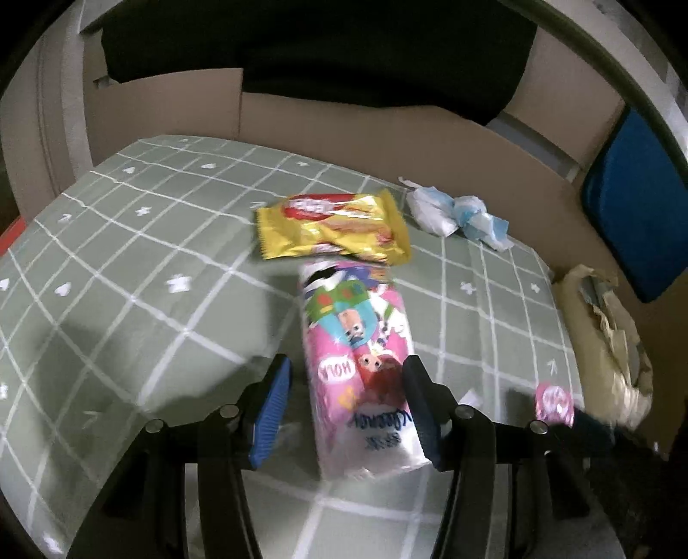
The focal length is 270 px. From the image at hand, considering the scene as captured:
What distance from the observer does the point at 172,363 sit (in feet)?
0.342

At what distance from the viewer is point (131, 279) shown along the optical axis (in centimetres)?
12.5

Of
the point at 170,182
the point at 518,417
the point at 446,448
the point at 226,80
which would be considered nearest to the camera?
the point at 446,448

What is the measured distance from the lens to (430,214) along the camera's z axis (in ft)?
0.761

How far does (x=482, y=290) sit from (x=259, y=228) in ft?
0.594

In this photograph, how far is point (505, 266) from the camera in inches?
9.47

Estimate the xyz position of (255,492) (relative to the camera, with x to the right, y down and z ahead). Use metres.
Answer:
(-0.036, 0.082, 0.078)

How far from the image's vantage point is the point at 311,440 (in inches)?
3.94

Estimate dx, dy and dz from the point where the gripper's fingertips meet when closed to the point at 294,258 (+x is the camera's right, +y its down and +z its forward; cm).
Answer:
(-3.3, -5.4, 4.0)

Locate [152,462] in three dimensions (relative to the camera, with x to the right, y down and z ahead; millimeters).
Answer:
(-52, 47, 45)

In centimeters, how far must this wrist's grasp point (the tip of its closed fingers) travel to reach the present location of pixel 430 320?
6.5

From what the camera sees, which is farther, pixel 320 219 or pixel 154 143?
pixel 154 143

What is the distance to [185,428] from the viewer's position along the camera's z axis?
0.066 metres

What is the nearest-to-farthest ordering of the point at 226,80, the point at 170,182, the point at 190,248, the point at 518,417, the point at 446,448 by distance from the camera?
the point at 446,448 → the point at 518,417 → the point at 190,248 → the point at 170,182 → the point at 226,80

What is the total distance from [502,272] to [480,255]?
28 mm

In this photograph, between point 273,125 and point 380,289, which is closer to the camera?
point 380,289

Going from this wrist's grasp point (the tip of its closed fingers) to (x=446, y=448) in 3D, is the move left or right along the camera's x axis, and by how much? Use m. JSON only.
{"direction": "right", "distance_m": 0.030}

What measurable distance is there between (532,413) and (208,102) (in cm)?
48.2

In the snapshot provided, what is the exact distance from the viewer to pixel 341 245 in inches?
6.77

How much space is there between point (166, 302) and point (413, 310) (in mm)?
150

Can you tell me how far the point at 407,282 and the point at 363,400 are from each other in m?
0.106

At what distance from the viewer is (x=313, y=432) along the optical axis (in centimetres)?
10.3

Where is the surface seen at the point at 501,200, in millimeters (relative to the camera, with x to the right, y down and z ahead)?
(189, -107, 270)

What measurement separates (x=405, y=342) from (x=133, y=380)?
132mm

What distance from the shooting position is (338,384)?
0.318 ft

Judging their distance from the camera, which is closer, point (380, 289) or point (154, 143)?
point (380, 289)

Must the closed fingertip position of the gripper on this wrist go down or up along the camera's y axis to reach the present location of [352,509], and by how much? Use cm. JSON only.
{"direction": "down", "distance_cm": 5.7}
